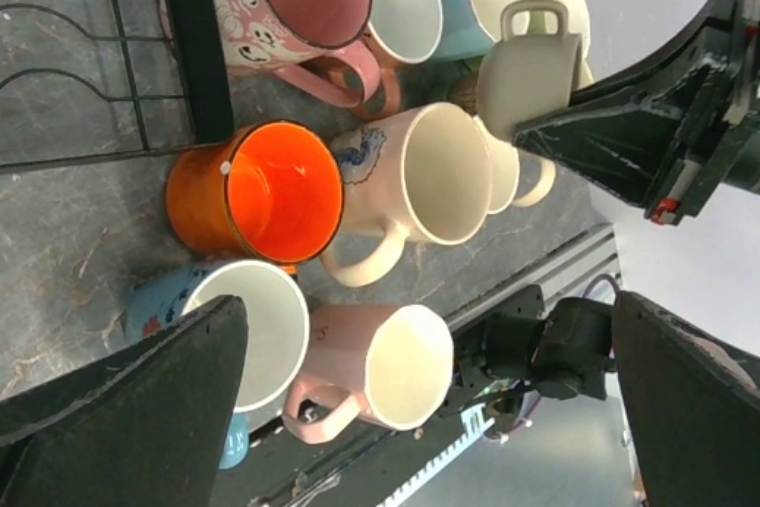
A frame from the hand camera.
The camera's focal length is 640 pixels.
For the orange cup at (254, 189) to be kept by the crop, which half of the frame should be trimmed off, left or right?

right

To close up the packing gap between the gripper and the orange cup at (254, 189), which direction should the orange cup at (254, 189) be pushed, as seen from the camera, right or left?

right

